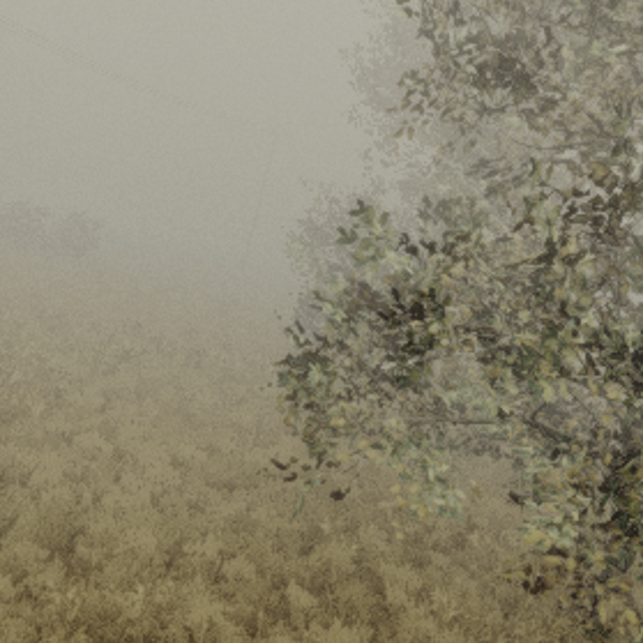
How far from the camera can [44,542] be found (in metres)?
10.1

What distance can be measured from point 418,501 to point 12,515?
18.3 feet

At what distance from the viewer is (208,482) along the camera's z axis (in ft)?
42.9

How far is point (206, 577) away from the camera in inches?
401

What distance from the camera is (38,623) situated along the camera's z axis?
8.18 meters

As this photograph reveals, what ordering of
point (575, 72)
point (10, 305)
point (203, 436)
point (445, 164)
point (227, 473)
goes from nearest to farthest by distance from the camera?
point (575, 72) → point (227, 473) → point (203, 436) → point (445, 164) → point (10, 305)

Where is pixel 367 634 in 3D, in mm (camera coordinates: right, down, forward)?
(606, 3718, 9198)

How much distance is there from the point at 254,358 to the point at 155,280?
53.3 ft

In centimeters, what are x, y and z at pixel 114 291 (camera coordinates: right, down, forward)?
(-852, -141, 3182)

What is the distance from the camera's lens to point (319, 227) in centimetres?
2580

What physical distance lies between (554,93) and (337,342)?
418 centimetres

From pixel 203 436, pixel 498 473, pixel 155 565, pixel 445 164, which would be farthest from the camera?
pixel 445 164

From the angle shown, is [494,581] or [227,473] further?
[227,473]

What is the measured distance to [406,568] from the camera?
34.4 ft

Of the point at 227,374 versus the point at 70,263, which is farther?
the point at 70,263

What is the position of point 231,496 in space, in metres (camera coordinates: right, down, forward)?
(-1.37, 2.75, 12.30)

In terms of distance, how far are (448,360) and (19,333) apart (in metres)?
11.2

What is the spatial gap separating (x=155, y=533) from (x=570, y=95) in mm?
7572

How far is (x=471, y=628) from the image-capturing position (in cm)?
979

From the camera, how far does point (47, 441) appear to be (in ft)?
43.8

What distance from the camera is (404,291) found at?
9841 mm

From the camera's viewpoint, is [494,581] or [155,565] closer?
[155,565]
